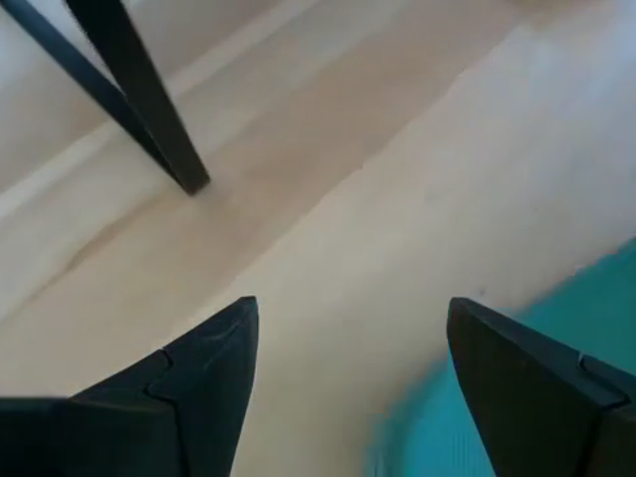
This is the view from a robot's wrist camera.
At what distance from the camera does the black shelf leg @ <147, 98> appear?
A. 119mm
B. 575mm
C. 262mm
A

At what distance from the camera does pixel <380, 349> appear?
A. 515mm
B. 290mm
C. 164mm
D. 914mm
C

At what distance from the camera does the green slide @ <631, 305> appear?
A. 100mm
B. 331mm
C. 600mm
D. 182mm
D

At what distance from the camera does pixel <620, 207> appear?
A. 199mm
B. 94mm
C. 64mm
D. 137mm
A

At what distance from the camera does pixel <394, 32> appear?
A. 457mm
B. 221mm
B

At what distance from the camera does pixel <70, 84> appear?
A. 187mm
B. 405mm
C. 878mm
A

Depth of pixel <551, 415> from the viewer?
A. 65mm
B. 122mm
A

Determine the distance from the green slide @ <631, 305> to the black shelf leg @ <147, 98>.
A. 127mm
B. 202mm
B

